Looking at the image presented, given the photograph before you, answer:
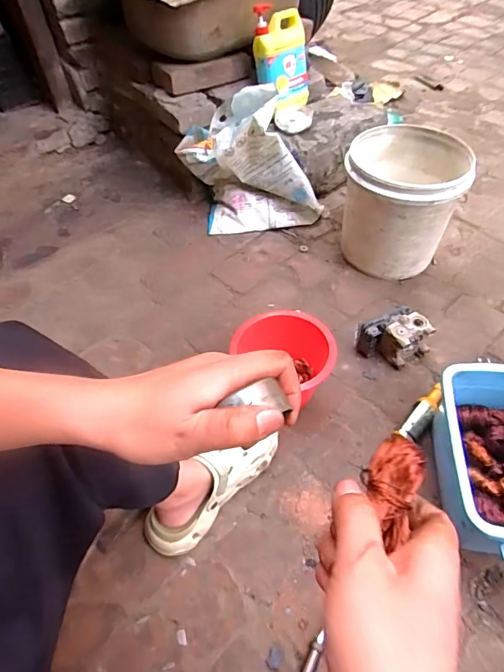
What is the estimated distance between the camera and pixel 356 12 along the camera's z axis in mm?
1882

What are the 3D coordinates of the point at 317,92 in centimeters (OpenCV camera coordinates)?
(18.2, -68.0, 124.1)

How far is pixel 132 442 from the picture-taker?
255 mm

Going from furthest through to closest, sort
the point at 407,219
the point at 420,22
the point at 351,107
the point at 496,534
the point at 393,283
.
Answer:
the point at 420,22 > the point at 351,107 > the point at 393,283 > the point at 407,219 > the point at 496,534

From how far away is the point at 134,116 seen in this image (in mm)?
1270

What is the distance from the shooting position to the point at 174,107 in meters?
1.08

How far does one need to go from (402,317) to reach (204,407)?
2.187 feet

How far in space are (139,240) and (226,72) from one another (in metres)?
0.47

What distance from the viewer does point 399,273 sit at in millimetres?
992

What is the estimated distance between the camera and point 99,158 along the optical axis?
4.561 feet

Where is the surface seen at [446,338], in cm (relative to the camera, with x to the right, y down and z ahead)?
(39.6, 0.5, 90.3)

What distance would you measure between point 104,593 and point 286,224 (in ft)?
2.87

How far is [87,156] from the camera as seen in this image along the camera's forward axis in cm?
139.9

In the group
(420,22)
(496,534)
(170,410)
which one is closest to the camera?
(170,410)

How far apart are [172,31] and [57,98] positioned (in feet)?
1.95

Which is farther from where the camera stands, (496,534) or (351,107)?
(351,107)

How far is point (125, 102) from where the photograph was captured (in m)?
1.28

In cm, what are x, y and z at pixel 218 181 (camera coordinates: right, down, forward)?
(-8.9, -41.1, 118.0)

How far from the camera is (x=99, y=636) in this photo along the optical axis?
0.63 m

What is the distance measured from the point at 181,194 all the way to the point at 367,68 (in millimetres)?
918

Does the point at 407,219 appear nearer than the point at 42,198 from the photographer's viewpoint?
Yes

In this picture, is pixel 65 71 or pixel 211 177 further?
pixel 65 71

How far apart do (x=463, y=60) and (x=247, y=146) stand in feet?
3.40
